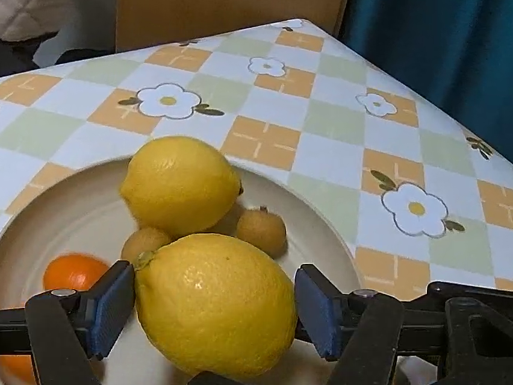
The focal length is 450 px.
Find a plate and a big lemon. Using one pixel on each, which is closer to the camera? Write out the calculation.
Plate: at (80, 214), depth ≈ 25.8 cm
Big lemon: at (178, 187), depth ≈ 23.3 cm
Compare the depths: 23.3 < 25.8
Answer: big lemon
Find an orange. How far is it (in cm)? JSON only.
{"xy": [71, 271], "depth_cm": 19.9}
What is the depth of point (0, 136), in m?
0.322
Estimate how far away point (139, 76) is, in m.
0.406
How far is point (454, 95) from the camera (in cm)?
53.2
